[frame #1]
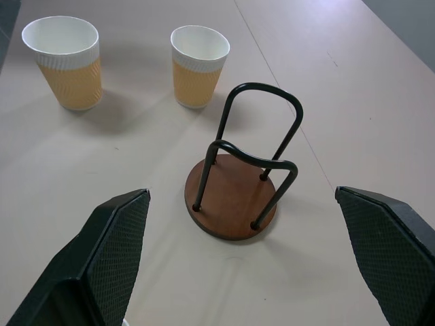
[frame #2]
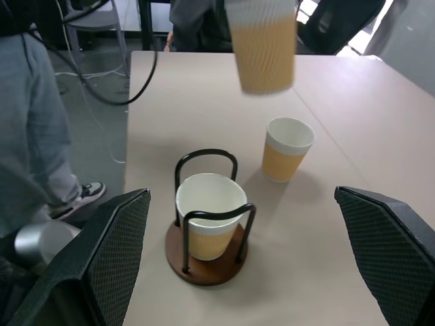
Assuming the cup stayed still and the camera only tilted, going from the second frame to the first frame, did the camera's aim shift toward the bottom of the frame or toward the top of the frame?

toward the bottom of the frame

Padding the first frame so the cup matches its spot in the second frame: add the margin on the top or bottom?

top

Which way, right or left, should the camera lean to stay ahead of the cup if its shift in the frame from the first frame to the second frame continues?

right

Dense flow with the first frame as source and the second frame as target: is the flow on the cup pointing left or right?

right

